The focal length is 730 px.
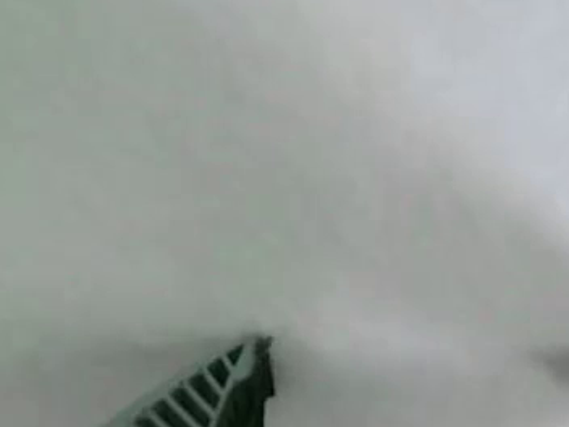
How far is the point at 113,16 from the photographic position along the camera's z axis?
0.365ft

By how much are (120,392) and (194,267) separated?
0.100 ft

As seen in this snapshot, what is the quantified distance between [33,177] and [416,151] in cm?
6.4

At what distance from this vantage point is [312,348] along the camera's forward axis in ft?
0.43

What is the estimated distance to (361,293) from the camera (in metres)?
0.13

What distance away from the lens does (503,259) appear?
0.12 metres

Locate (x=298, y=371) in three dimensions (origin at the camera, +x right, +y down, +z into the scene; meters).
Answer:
(0.003, 0.029, 0.133)

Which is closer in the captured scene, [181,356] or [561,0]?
[561,0]

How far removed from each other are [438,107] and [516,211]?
0.02m

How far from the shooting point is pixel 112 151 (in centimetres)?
12.1

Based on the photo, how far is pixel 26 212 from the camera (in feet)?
0.41

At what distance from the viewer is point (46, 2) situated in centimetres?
11.3

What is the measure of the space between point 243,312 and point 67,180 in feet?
0.12

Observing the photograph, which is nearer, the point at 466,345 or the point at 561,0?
the point at 561,0

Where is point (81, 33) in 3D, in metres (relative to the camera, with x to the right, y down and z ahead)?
(-0.031, -0.028, 0.114)

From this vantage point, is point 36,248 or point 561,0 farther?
point 36,248

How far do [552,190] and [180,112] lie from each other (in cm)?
6.1

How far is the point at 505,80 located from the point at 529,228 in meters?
0.03

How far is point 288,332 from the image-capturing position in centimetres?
13.0

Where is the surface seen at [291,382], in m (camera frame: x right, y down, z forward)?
(0.001, 0.031, 0.134)

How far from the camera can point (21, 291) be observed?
0.13 m
